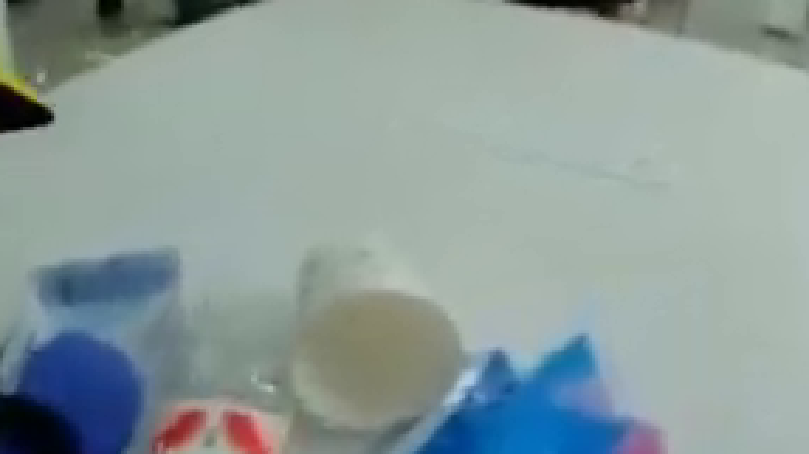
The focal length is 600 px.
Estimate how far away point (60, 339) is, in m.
0.279
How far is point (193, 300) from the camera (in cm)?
33.0
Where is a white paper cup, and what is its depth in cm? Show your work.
Location: (379, 351)
Edge pixels: (297, 335), (458, 335)
Size in pixels = 458 - 297 = 161 px
Physical size ≈ 6.6 cm
Distance = focal length × physical size / size in pixels = 600 × 6.6 / 161 = 24.6 cm
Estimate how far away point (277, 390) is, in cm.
27.9
